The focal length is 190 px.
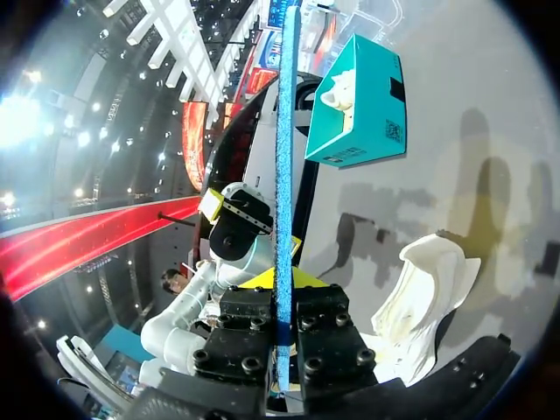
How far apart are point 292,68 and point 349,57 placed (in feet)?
1.67

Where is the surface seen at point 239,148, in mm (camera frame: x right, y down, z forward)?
(-660, -784, 2606)

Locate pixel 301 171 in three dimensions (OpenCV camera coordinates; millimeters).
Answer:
(253, -446, 2684)

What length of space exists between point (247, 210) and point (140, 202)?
6624 mm

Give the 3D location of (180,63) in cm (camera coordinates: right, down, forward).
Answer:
(-362.7, -484.4, 438.8)

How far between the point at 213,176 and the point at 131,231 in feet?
14.69

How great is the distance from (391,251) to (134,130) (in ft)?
20.84

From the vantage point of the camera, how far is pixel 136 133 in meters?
4.03

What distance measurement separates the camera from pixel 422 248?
15.3 cm

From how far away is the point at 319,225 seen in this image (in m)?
0.80

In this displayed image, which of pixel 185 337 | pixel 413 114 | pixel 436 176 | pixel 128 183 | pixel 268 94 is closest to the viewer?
pixel 436 176

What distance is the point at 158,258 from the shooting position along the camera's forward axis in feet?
19.09

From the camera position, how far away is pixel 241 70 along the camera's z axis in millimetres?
5977

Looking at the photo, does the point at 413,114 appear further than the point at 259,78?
No

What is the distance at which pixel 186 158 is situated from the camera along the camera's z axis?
19.621ft

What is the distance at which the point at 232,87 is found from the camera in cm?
603.5

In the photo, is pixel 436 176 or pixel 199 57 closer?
pixel 436 176

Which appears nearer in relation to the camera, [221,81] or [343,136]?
[343,136]

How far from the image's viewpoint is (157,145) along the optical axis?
16.627ft

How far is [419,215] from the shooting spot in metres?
0.27

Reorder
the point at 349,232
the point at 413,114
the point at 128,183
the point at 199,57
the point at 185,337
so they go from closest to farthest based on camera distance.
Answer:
the point at 413,114, the point at 185,337, the point at 349,232, the point at 128,183, the point at 199,57

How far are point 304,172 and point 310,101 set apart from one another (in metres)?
1.15

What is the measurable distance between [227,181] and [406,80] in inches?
103.78
